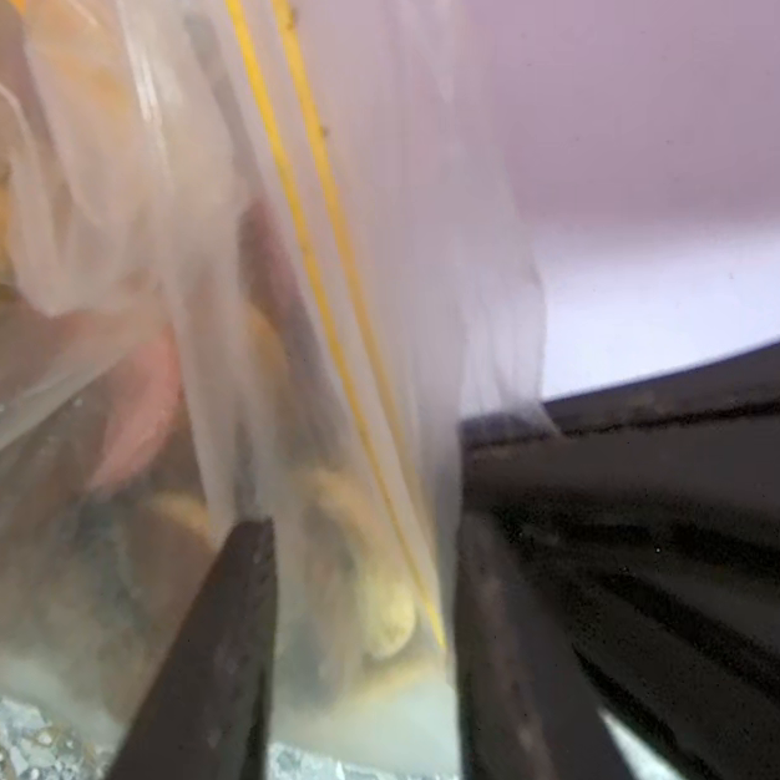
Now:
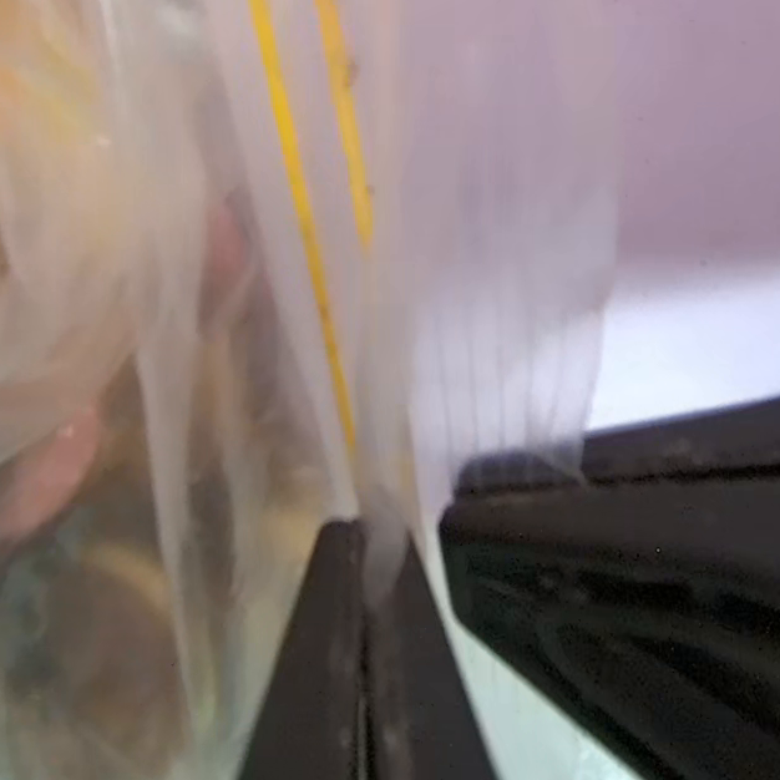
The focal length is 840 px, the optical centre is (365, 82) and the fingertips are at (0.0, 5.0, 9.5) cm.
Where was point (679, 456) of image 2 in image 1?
[644, 407]
